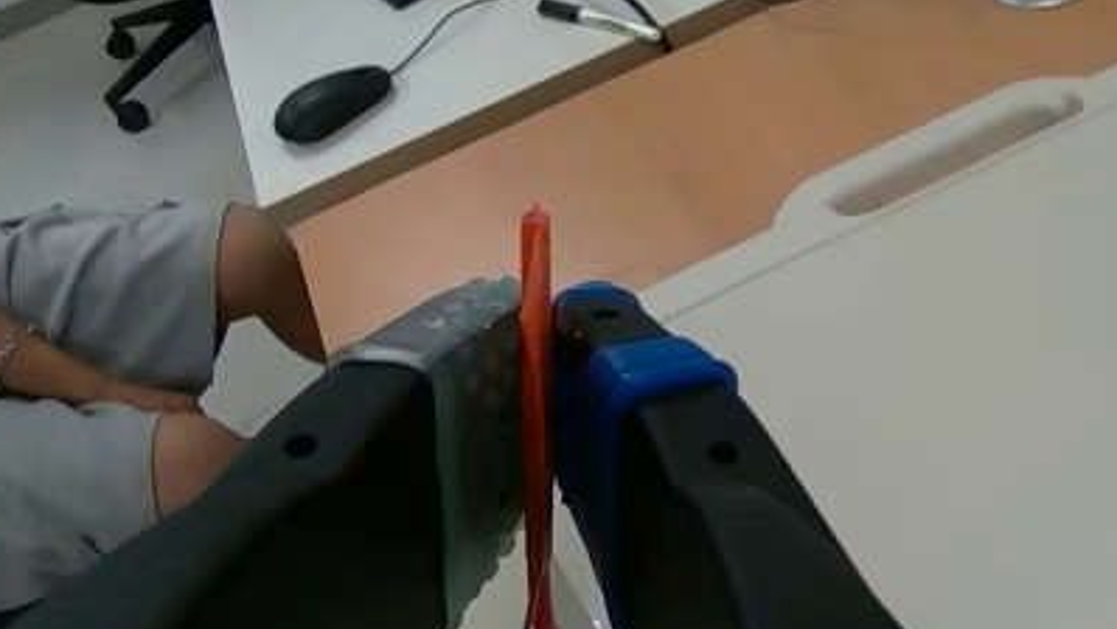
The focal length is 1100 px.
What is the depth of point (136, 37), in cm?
268.0
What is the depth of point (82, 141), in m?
2.447
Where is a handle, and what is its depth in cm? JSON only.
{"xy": [944, 150], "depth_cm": 41.9}
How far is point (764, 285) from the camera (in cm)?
38.3
